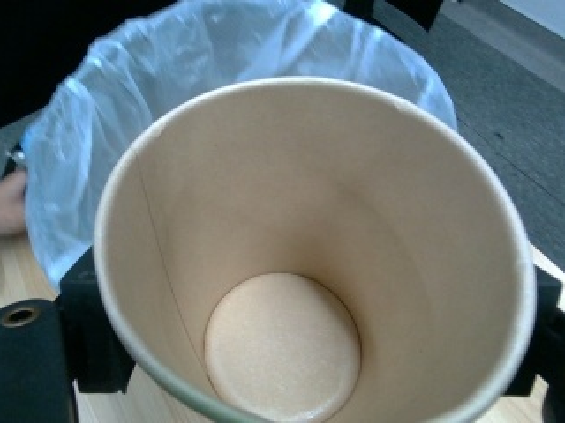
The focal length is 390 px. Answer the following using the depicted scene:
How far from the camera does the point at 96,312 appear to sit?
0.068 m

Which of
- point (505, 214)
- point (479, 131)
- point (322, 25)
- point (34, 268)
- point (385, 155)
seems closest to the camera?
point (505, 214)

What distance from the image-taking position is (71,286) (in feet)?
0.218

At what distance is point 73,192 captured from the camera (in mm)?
204

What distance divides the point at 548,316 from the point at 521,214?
1.322m

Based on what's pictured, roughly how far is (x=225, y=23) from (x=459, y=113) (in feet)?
4.429

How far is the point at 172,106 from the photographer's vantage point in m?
0.288

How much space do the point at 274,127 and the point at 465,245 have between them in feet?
0.169

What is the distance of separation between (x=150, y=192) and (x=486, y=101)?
161.4 cm

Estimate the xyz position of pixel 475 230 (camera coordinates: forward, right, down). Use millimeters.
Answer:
(81, 39, 4)

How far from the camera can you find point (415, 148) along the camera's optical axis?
0.292 ft

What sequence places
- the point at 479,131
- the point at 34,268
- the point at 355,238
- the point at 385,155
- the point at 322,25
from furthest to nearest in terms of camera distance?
1. the point at 479,131
2. the point at 34,268
3. the point at 322,25
4. the point at 355,238
5. the point at 385,155

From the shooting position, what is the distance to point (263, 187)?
12.2 cm

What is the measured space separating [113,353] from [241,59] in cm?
25.2

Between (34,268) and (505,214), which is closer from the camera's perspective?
(505,214)

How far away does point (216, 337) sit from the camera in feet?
0.514

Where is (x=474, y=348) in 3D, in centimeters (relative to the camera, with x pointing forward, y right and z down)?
(7.3, 3.5, 2.5)

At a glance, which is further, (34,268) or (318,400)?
(34,268)

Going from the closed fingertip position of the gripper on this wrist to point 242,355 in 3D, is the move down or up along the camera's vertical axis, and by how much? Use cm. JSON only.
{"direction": "down", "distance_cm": 5.1}

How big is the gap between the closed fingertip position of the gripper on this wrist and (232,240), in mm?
34

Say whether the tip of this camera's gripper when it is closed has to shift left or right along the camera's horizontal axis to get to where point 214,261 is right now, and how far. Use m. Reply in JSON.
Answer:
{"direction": "left", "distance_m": 0.025}

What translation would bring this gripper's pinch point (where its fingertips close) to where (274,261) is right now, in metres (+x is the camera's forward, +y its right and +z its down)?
(0.053, -0.003, 0.015)

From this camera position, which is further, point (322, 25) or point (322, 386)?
point (322, 25)

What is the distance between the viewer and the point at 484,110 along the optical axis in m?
1.426

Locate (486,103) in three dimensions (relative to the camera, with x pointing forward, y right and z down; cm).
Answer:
(144.6, 73.4, -39.4)

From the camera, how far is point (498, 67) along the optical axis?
60.44 inches

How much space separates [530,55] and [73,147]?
182.8 cm
